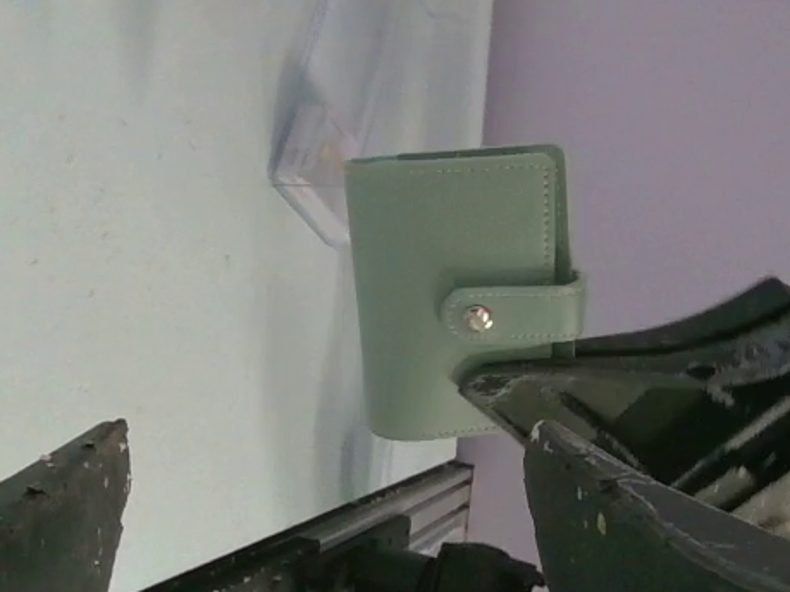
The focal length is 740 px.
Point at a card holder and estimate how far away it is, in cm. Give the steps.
Location: (469, 288)
Edge pixels: (358, 303), (582, 281)
Apparent size = √((582 − 358)² + (303 − 281)²) = 225 px
Physical size ≈ 7.6 cm
Depth = focal length × physical size / apparent size = 740 × 7.6 / 225 = 25.0 cm
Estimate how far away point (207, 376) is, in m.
0.433
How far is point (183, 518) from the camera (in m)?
0.426
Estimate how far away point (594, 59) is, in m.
0.821
